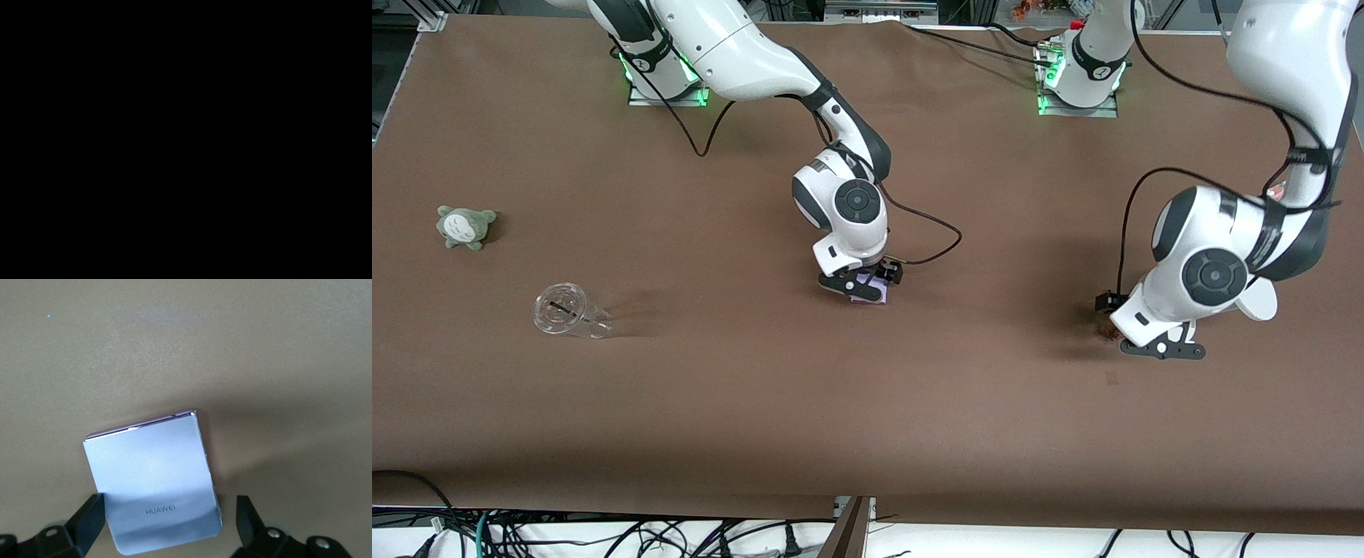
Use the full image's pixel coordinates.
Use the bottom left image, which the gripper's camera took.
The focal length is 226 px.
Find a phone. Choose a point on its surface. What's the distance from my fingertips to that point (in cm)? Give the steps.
Where the fingertips would meet: pixel (172, 501), depth ~ 16.4 cm
Phone: pixel (154, 482), depth ~ 14.7 cm
Ahead = object depth - fingertip depth = 14.7 - 16.4 = -1.7 cm
Right of the fingertips ~ -1.1 cm
Down from the fingertips ~ -1.8 cm
Straight-line distance = sqrt(ahead**2 + right**2 + down**2) = sqrt((-1.7)**2 + (-1.1)**2 + (-1.8)**2) = 2.7 cm
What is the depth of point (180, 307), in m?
0.146
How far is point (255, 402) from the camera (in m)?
0.153
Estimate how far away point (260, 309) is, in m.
0.145
